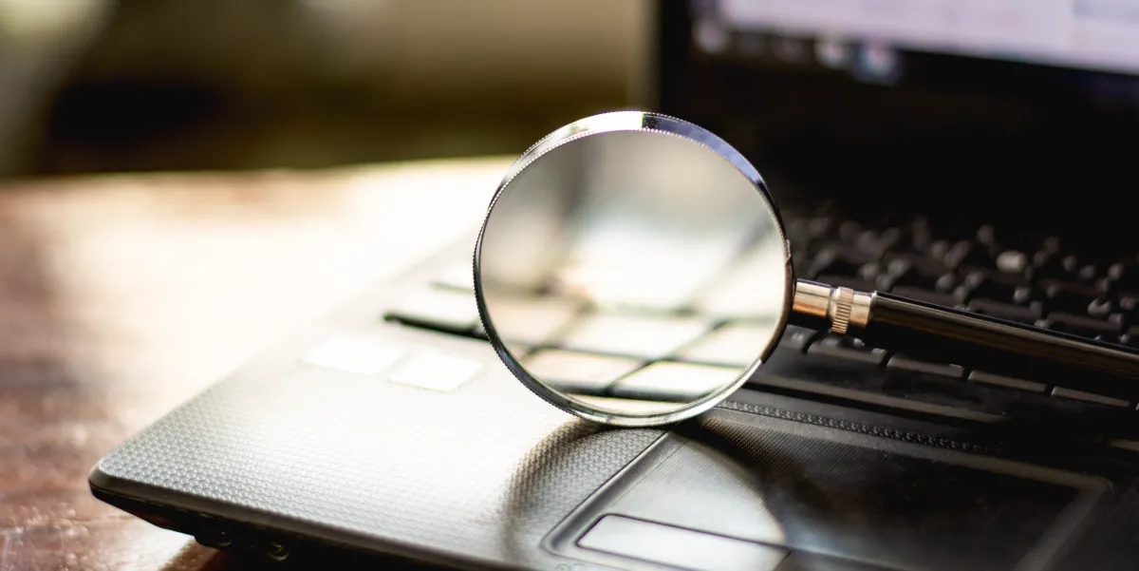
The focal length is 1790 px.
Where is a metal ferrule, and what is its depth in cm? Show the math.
Location: (832, 304)
Edges: (795, 295), (869, 315)
Span in the image = sqrt((869 - 795)^2 + (315 - 295)^2) = 77 px
Actual span: about 1.4 cm
Distance from the camera = focal length * actual span / span in the image = 1790 * 1.4 / 77 = 32.5 cm
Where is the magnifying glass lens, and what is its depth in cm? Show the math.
Location: (632, 269)
Edges: (495, 200), (775, 340)
Span in the image = sqrt((775 - 495)^2 + (340 - 200)^2) = 313 px
Actual span: about 6.1 cm
Distance from the camera = focal length * actual span / span in the image = 1790 * 6.1 / 313 = 34.9 cm
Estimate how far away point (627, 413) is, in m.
0.344
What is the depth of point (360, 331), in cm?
38.9
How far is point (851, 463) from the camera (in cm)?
33.1
